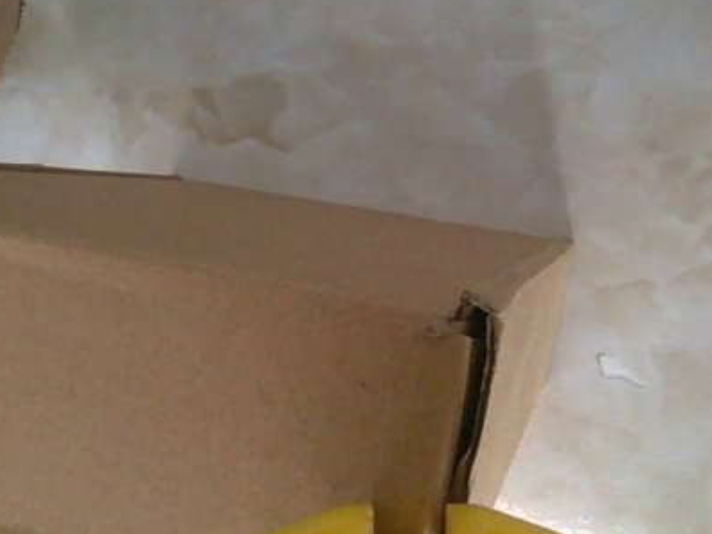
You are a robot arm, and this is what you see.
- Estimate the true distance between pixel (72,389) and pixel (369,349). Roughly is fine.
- Roughly 5 centimeters.
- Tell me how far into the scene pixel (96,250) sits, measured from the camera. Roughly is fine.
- Roughly 10 centimeters.
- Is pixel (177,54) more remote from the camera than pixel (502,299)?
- Yep.
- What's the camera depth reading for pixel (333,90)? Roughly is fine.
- Roughly 25 centimeters.
